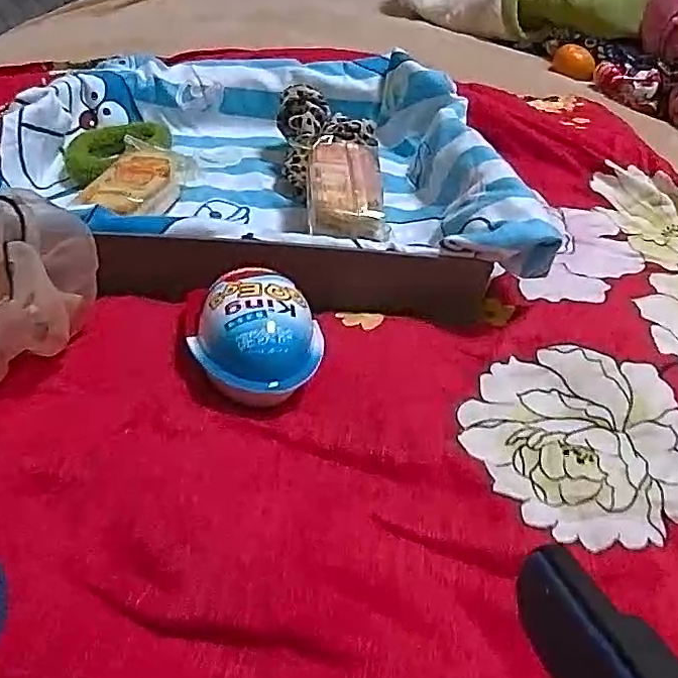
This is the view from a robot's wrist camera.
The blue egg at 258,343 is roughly 5 centimetres across.
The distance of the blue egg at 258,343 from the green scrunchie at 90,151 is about 27 centimetres.
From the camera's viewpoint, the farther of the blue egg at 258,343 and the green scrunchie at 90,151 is the green scrunchie.
